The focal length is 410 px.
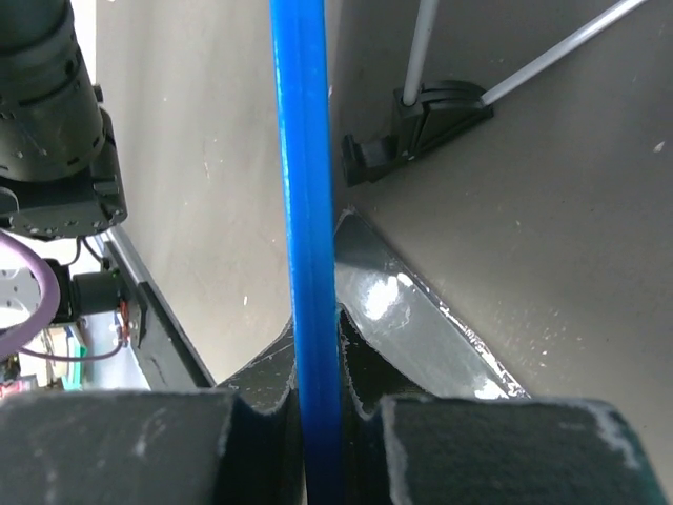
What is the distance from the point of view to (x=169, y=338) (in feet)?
1.608

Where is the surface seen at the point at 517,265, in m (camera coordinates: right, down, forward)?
(0.075, 0.004, 0.170)

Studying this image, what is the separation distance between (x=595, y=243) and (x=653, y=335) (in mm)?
35

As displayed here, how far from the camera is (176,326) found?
0.498 metres

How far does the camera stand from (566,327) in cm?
15.8

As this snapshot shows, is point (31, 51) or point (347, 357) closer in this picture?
point (347, 357)

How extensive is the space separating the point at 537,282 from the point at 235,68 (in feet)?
0.913

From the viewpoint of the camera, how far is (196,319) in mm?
441

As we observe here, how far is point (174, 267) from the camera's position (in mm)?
477

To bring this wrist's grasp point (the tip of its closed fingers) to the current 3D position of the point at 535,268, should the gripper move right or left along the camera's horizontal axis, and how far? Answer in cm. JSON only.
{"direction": "right", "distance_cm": 8.4}

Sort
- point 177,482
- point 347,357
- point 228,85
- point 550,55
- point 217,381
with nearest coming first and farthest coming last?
point 177,482 < point 347,357 < point 550,55 < point 228,85 < point 217,381

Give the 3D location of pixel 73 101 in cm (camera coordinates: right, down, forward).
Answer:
(-11.2, -6.6, 17.4)

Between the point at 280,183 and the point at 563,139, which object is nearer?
the point at 563,139

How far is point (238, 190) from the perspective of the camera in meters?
0.341

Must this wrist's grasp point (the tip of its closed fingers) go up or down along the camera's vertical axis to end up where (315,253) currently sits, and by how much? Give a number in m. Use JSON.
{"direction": "up", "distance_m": 0.021}

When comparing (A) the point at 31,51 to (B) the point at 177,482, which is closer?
(B) the point at 177,482

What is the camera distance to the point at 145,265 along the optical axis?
0.559 meters

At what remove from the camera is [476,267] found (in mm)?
185

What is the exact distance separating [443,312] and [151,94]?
43.9cm

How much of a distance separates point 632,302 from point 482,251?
5.9cm

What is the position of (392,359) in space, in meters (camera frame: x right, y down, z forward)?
(0.031, 0.057, 0.227)

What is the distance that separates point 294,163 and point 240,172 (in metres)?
0.289

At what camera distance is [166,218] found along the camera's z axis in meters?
0.478

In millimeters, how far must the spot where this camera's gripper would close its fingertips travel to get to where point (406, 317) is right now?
80

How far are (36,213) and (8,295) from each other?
34.9 centimetres

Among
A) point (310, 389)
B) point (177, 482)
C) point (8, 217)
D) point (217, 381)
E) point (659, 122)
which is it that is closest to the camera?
point (177, 482)

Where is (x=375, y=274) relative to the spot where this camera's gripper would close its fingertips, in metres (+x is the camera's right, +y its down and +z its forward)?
(0.026, -0.010, 0.081)
